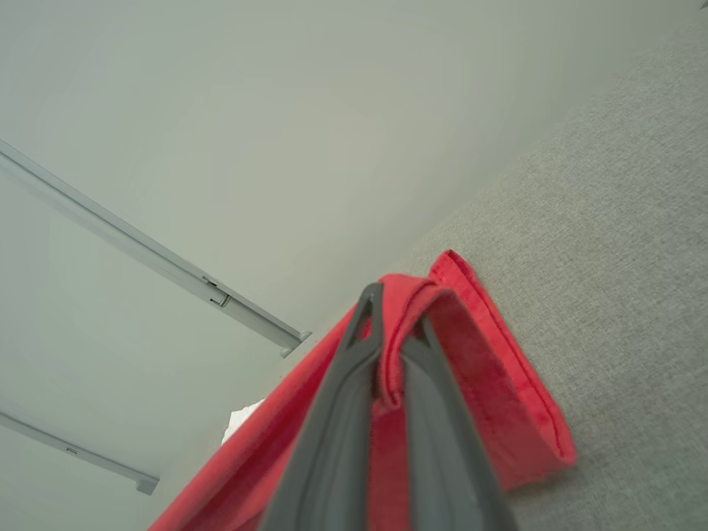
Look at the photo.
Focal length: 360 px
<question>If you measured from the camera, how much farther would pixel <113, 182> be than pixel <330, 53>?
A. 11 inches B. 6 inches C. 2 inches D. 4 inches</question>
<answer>B. 6 inches</answer>
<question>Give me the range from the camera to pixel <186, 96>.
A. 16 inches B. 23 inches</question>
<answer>B. 23 inches</answer>
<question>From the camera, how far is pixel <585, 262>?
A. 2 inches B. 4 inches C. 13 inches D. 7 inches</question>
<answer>D. 7 inches</answer>
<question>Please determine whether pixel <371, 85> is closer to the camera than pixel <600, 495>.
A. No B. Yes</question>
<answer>A. No</answer>
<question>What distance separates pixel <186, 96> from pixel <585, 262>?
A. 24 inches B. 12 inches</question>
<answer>A. 24 inches</answer>
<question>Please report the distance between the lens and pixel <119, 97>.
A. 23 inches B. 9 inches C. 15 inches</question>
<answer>A. 23 inches</answer>
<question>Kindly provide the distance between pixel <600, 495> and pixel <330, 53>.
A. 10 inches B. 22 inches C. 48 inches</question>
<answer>B. 22 inches</answer>
